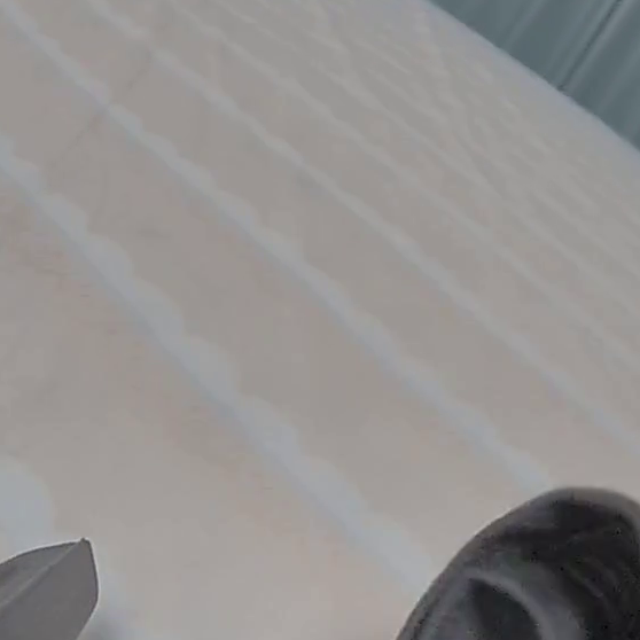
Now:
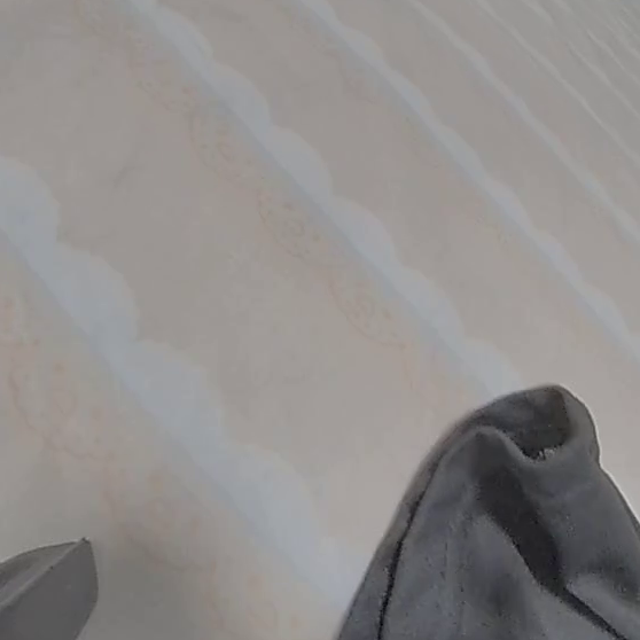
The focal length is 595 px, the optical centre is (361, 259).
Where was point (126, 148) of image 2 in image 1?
[52, 366]
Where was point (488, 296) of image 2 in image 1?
[394, 474]
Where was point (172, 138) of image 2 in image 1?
[93, 354]
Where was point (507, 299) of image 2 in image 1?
[415, 475]
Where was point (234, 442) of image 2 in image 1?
[131, 620]
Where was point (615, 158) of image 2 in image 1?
[551, 313]
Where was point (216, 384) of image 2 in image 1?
[118, 571]
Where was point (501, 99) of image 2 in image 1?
[426, 275]
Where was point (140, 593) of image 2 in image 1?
out of view
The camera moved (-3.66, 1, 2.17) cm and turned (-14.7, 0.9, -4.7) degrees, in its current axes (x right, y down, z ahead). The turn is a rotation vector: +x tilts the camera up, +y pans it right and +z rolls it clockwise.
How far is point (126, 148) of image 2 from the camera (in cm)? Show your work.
Match in image 1: (52, 366)
Lens distortion: too large to triangulate
Depth by eye ≈ 14.5 cm
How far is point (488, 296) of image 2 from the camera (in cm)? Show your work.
Match in image 1: (394, 474)
Lens distortion: too large to triangulate
Depth by eye ≈ 19.0 cm
